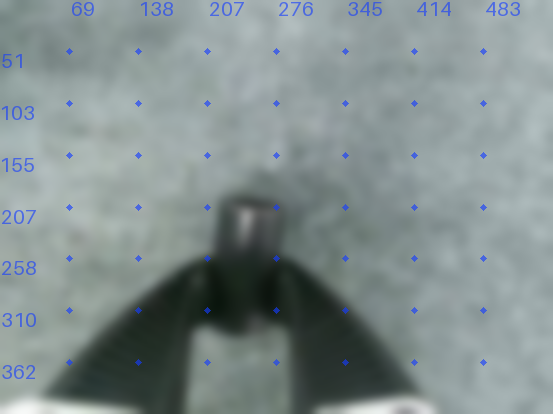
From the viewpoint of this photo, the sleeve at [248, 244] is 5 inches away.
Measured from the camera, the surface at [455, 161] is 6 inches away.
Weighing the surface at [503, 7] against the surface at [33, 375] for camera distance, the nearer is the surface at [33, 375].
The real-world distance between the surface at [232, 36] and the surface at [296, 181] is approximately 2 inches.
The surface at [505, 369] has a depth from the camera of 6 inches.
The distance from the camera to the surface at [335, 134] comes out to 6 inches.
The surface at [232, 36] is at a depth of 6 inches.
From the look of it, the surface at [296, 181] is 6 inches from the camera.
